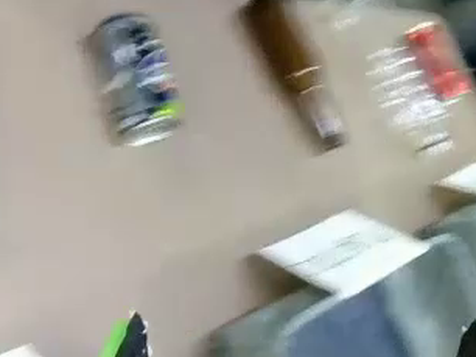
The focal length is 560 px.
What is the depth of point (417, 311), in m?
0.615
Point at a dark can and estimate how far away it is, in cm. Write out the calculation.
Location: (126, 45)
Edges: (117, 16), (154, 140)
Apparent span = √((154 - 117)² + (140 - 16)²) = 129 px
True span ≈ 11.8 cm
Distance from the camera = focal length · true span / apparent span = 560 · 11.8 / 129 = 51.2 cm
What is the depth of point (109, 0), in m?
0.533
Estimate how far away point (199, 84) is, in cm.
56.9
